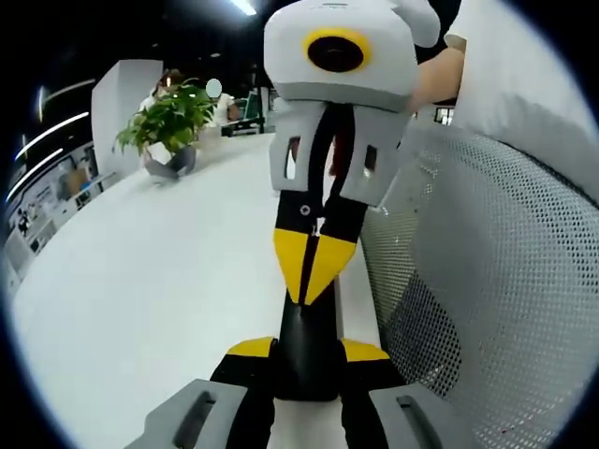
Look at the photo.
the surface at (233, 268) vs the surface at (204, 188), which is further away
Answer:
surface at (204, 188)
Which is at a greater distance from the camera, the remote at (306, 351) or the potted plant at (170, 125)?
Answer:
potted plant
Which object has the greater depth, the surface at (314, 260) or the surface at (199, 225)?
Answer:
surface at (199, 225)
Depth estimate for the surface at (241, 340), please. Report lengths in centimetres. Just the number.
Answer:
12.6
Which is closer to the camera if you compare the surface at (274, 317) and the surface at (396, 121)?
Answer:
surface at (396, 121)
How far is the potted plant at (170, 125) to the surface at (241, 340), in centimetres? Just the number.
Answer:
62.0
